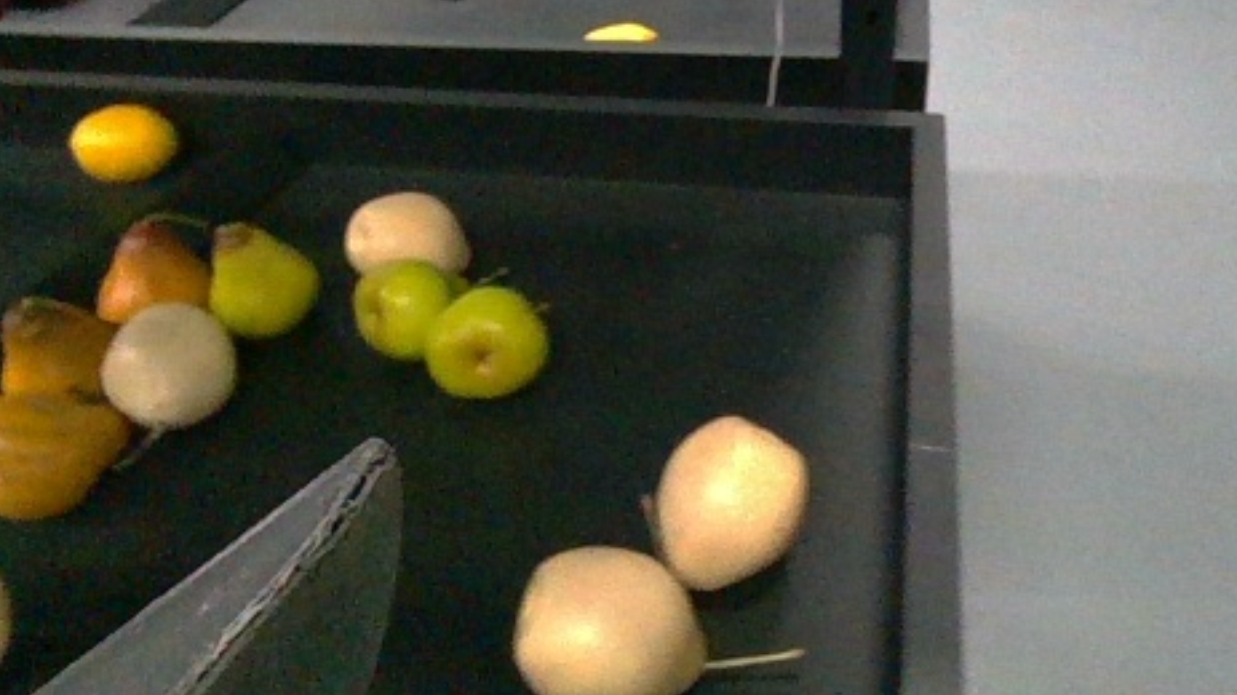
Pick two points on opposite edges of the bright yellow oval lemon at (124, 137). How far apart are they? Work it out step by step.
Actual size ≈ 7.0 cm
Edge pixels: (124, 105), (124, 183)
Size in the image = 183 − 105 = 78 px
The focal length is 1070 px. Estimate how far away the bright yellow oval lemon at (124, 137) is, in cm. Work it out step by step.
Distance from the camera = focal length × actual size / size in the image = 1070 × 7.0 / 78 = 96.0 cm
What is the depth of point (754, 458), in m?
0.568
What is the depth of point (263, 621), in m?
0.076
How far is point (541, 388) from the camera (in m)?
0.714
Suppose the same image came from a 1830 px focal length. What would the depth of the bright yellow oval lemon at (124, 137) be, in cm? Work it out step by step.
Distance from the camera = focal length × actual size / size in the image = 1830 × 7.0 / 78 = 164.2 cm
